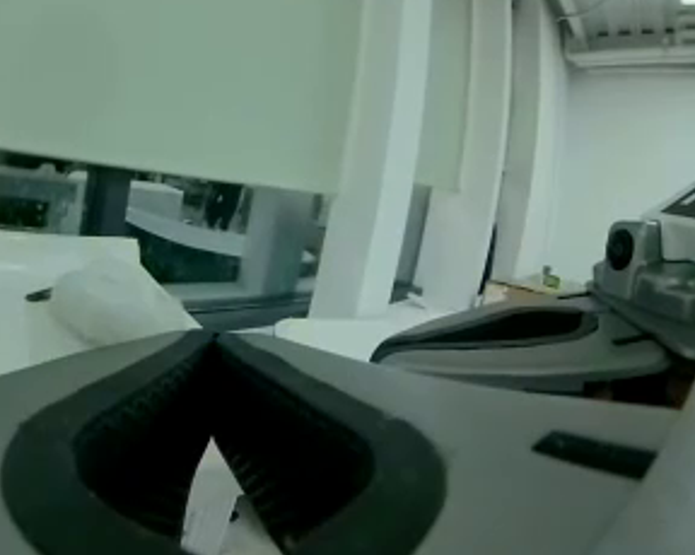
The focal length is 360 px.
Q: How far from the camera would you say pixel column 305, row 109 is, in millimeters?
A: approx. 1082 millimeters
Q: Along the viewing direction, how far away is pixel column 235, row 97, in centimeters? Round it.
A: approx. 87 centimeters
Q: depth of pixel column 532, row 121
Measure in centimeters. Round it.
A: approx. 261 centimeters
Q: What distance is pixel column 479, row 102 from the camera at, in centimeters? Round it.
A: approx. 200 centimeters
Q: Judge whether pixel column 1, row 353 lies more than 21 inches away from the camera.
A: no
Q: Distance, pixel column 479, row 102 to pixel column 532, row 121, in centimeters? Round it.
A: approx. 88 centimeters
